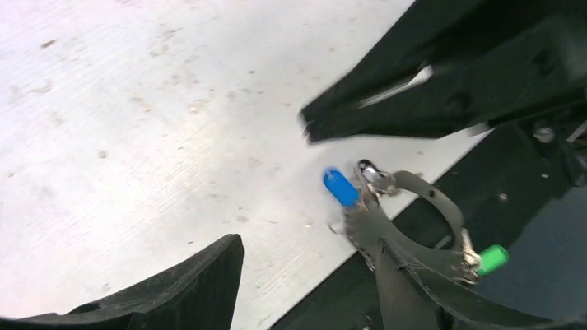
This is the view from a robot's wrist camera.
Prompt: A person faces the camera. To push the blue key at (340, 186) toward the green key at (492, 259), which way should they slide it, their left or right?
Response: left

Prompt: If the green key at (492, 259) were knocked directly away from the blue key at (340, 186), would it slide toward the left or right edge of the picture?
Response: right

